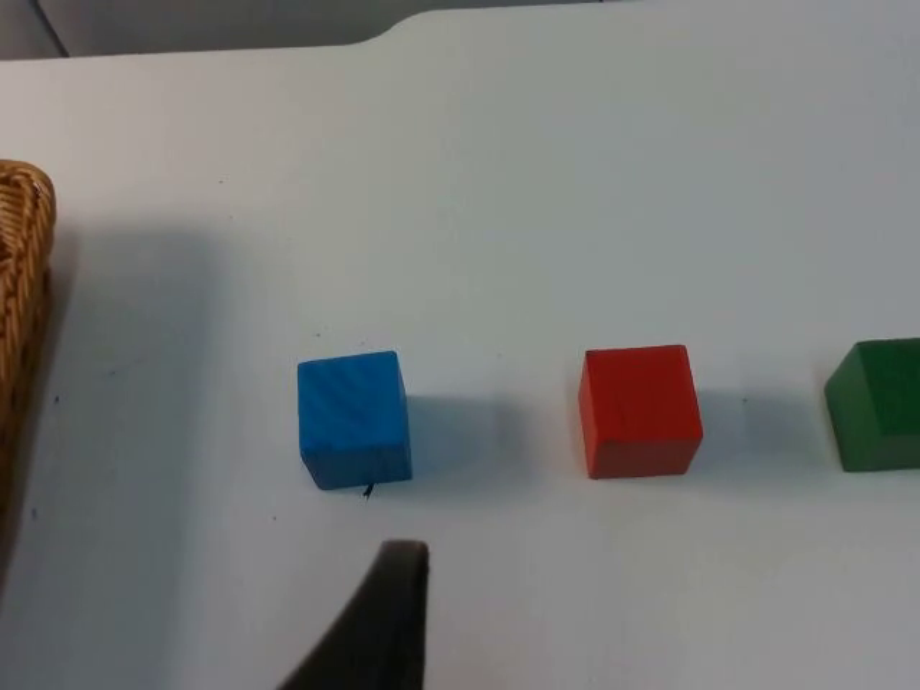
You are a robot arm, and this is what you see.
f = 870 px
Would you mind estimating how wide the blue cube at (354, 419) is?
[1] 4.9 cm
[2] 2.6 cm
[1] 4.9 cm
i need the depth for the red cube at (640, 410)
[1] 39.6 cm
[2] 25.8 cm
[1] 39.6 cm
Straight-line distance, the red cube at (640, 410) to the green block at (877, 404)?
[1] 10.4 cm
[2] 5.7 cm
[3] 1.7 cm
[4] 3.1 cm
[1] 10.4 cm
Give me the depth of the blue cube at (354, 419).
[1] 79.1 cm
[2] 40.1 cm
[2] 40.1 cm
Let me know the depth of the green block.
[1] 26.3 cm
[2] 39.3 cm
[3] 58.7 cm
[2] 39.3 cm
